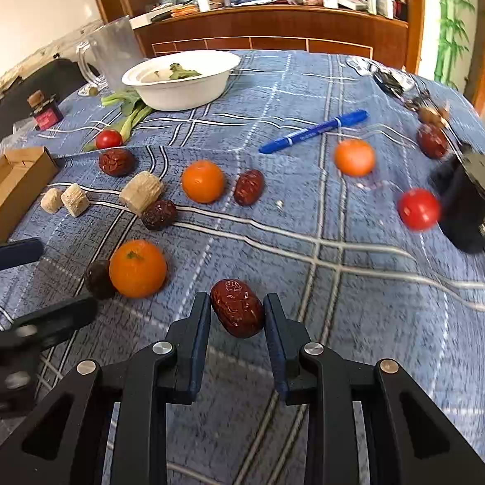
For the wrinkled red date versus the blue pen, the deeper object is the blue pen.
The wrinkled red date is approximately 2 cm in width.
